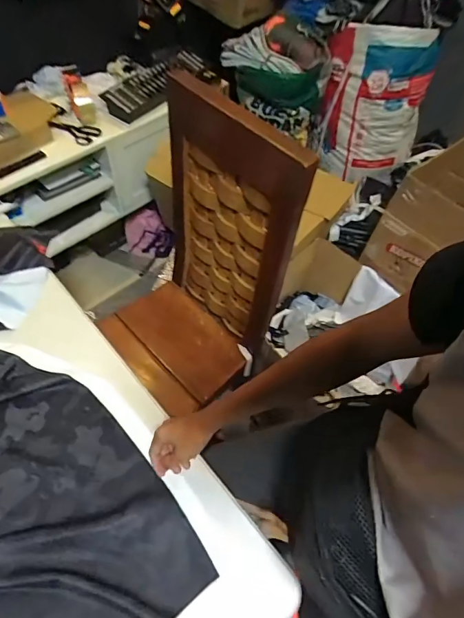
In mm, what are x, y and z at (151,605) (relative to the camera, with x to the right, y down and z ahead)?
(-116, 424, 570)

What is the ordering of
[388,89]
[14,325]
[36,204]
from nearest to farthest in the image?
[14,325] < [388,89] < [36,204]

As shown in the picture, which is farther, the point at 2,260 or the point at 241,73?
the point at 241,73

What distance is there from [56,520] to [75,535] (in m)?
0.045

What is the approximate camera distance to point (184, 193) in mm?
1001

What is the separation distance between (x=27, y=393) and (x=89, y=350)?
13.2 centimetres

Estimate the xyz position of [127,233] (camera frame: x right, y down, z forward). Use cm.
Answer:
(-48.9, -35.1, 185.7)

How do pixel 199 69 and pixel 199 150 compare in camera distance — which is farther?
pixel 199 69

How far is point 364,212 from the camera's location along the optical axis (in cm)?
141.8

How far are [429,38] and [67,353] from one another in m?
1.310

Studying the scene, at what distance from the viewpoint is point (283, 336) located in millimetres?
1389

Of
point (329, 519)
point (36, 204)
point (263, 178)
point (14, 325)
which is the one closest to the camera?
point (329, 519)

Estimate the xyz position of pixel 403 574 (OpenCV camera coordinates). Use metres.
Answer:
(0.151, 0.235, 0.353)

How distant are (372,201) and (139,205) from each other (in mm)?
916

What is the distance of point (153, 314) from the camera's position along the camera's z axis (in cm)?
116.9

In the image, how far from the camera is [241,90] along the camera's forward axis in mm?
1318

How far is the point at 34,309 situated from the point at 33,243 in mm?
166

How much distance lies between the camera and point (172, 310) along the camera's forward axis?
1182 mm

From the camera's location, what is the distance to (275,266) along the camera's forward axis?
3.105 ft

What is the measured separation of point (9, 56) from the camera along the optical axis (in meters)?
1.353

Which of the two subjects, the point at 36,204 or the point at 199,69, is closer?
the point at 36,204

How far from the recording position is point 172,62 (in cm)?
147.2

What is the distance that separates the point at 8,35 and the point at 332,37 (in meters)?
1.017
